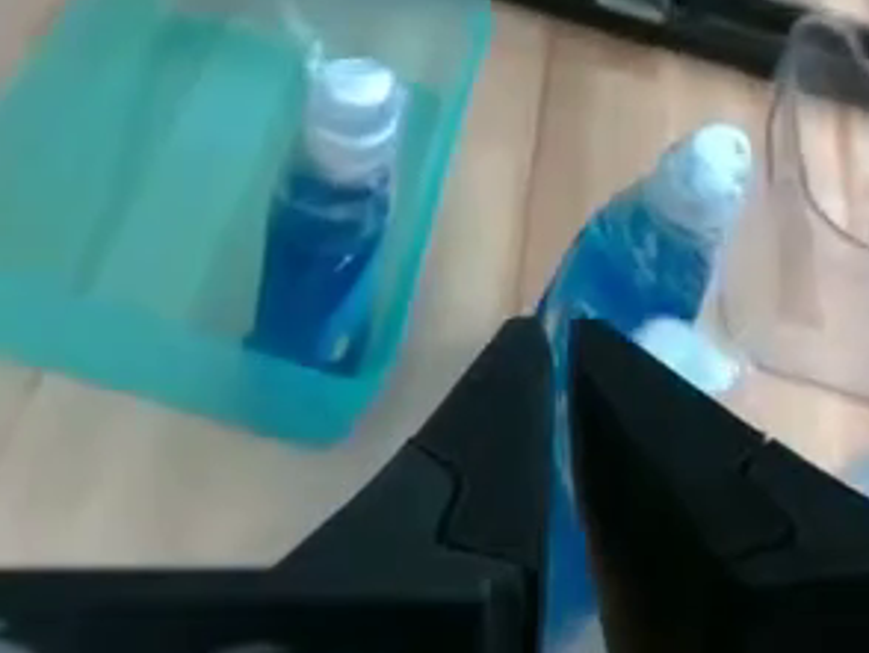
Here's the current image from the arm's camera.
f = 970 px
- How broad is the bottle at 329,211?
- 3.7 cm
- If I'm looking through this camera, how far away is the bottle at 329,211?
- 31.3 cm
